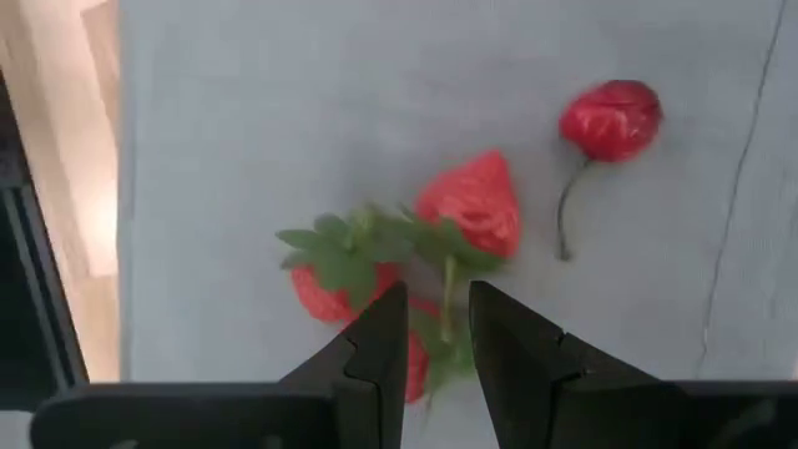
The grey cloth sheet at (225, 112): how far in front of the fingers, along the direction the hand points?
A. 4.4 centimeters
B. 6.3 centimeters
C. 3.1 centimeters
B
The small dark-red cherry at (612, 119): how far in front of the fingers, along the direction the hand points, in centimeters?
1.2 centimeters
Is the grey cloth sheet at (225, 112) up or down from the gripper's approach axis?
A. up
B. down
A
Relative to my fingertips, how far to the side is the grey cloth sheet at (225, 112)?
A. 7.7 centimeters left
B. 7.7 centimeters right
A
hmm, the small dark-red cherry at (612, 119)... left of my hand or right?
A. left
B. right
B
